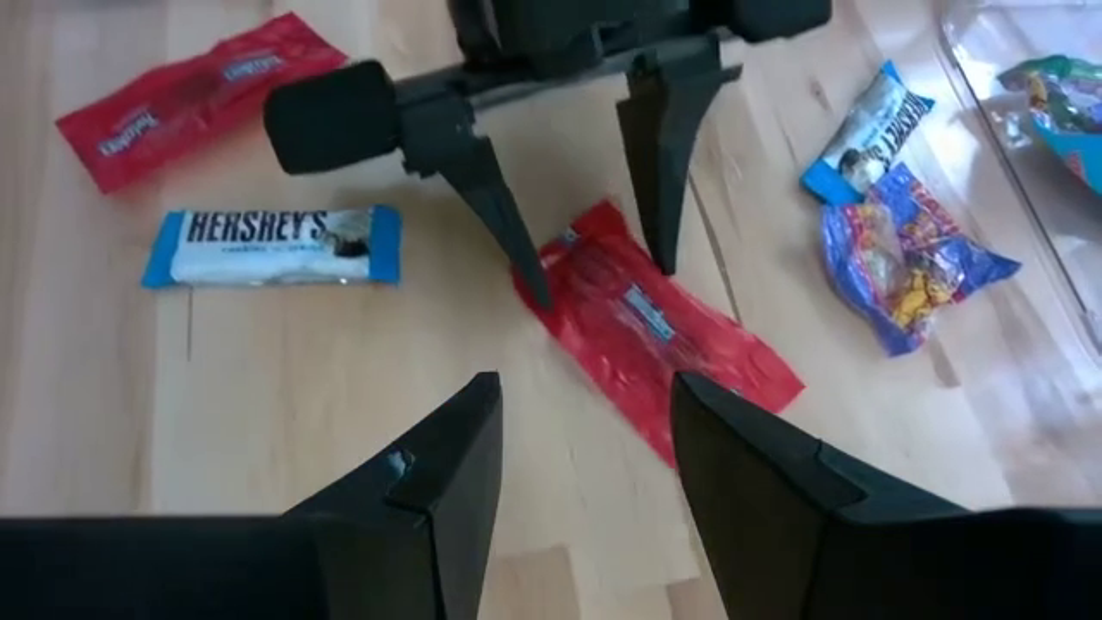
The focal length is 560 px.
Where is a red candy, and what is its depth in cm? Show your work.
Location: (200, 93)
Endpoints: (81, 158), (315, 33)
Size in the image = √((315 - 81)² + (158 - 33)²) = 265 px
Actual size ≈ 10.9 cm
Depth = focal length · actual size / size in the image = 560 · 10.9 / 265 = 23.0 cm
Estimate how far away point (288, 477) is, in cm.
19.1
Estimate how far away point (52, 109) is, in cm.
23.2
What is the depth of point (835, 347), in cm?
23.2
